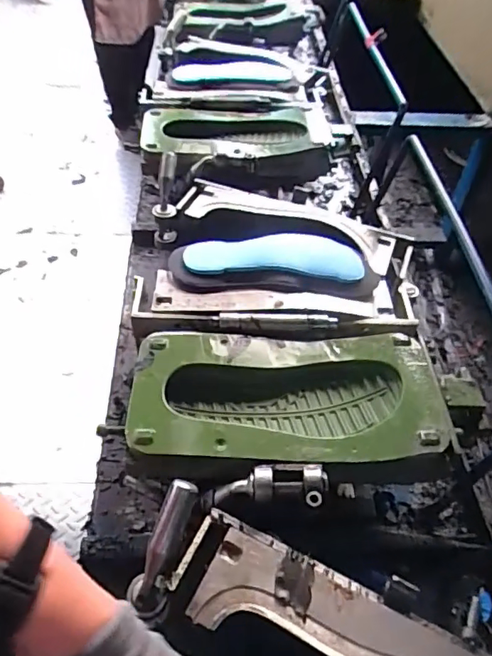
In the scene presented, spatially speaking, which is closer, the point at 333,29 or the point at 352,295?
the point at 352,295

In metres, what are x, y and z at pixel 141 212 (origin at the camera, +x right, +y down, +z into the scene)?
(-0.215, -0.236, 1.057)

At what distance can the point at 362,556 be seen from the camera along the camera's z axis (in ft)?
2.05

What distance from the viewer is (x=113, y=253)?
1937 millimetres

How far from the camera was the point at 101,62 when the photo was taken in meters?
2.29

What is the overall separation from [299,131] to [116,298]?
100.9 centimetres

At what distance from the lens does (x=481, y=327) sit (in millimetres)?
1712

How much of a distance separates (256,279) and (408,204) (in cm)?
176.7

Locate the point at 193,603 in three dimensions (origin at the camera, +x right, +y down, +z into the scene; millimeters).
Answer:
(-46, 238, 447)

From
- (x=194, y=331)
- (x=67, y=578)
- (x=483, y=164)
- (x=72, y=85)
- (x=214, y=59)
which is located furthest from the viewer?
(x=72, y=85)

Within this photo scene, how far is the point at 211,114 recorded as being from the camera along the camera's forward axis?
100.9 centimetres

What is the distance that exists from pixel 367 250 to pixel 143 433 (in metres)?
0.43

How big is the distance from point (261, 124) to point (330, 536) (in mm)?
762

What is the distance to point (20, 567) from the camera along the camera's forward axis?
33.5cm

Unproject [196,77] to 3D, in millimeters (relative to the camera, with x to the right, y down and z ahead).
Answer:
(-106, -536, 1107)

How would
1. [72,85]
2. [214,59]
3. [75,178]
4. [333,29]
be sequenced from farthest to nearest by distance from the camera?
[72,85], [75,178], [333,29], [214,59]

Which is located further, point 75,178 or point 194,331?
point 75,178

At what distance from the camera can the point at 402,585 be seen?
17.76 inches

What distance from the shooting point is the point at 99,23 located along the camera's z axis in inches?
78.65

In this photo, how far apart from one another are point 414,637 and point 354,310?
37.4cm

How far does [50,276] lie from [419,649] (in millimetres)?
1710

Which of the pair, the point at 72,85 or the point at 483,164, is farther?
the point at 72,85

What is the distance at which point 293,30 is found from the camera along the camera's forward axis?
4.242 ft
